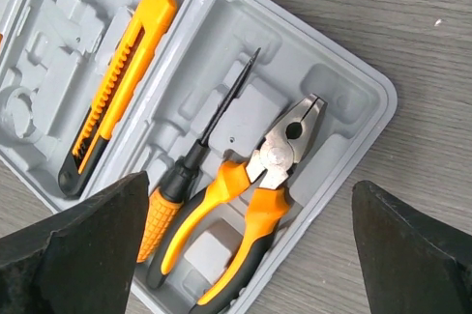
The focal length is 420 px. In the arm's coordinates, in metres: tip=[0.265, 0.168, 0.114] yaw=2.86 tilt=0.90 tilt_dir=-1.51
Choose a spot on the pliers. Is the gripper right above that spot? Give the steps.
Pliers: pixel (283, 147)
Going straight down, the gripper lands at: (312, 163)
Offset right in the picture ≈ -0.014 m
Offset up in the picture ≈ 0.008 m
Picture right, in the arm's axes = (cos(yaw), sin(yaw)) = (cos(2.86), sin(2.86)) = (-0.961, 0.278)
Picture up, in the arm's axes = (-sin(yaw), cos(yaw)) = (-0.278, -0.961)
Move = offset right * picture right + offset up * picture up = -0.014 * (-0.961, 0.278) + 0.008 * (-0.278, -0.961) = (0.011, -0.012) m
Goal = tip + move = (0.265, 0.168) + (0.011, -0.012) = (0.276, 0.156) m
Distance to move = sqrt(0.011^2 + (-0.012)^2) = 0.016 m
Lined up (within 0.02 m)? 0.016 < 0.02, so yes
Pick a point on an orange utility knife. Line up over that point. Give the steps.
Orange utility knife: pixel (150, 22)
Going straight down, the gripper lands at: (312, 163)
Offset right in the picture ≈ -0.094 m
Offset up in the picture ≈ 0.081 m
Picture right, in the arm's axes = (cos(yaw), sin(yaw)) = (cos(2.86), sin(2.86)) = (-0.961, 0.278)
Picture up, in the arm's axes = (-sin(yaw), cos(yaw)) = (-0.278, -0.961)
Move = offset right * picture right + offset up * picture up = -0.094 * (-0.961, 0.278) + 0.081 * (-0.278, -0.961) = (0.068, -0.104) m
Goal = tip + move = (0.265, 0.168) + (0.068, -0.104) = (0.333, 0.064) m
Distance to move = sqrt(0.068^2 + (-0.104)^2) = 0.124 m
Lined up before moving (within 0.02 m)? 0.124 >= 0.02, so no
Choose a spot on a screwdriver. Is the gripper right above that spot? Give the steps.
Screwdriver: pixel (170, 195)
Going straight down, the gripper lands at: (312, 163)
Offset right in the picture ≈ -0.086 m
Offset up in the picture ≈ -0.023 m
Picture right, in the arm's axes = (cos(yaw), sin(yaw)) = (cos(2.86), sin(2.86)) = (-0.961, 0.278)
Picture up, in the arm's axes = (-sin(yaw), cos(yaw)) = (-0.278, -0.961)
Move = offset right * picture right + offset up * picture up = -0.086 * (-0.961, 0.278) + (-0.023) * (-0.278, -0.961) = (0.089, -0.002) m
Goal = tip + move = (0.265, 0.168) + (0.089, -0.002) = (0.354, 0.166) m
Distance to move = sqrt(0.089^2 + (-0.002)^2) = 0.089 m
Lined up (within 0.02 m)? 0.089 >= 0.02, so no
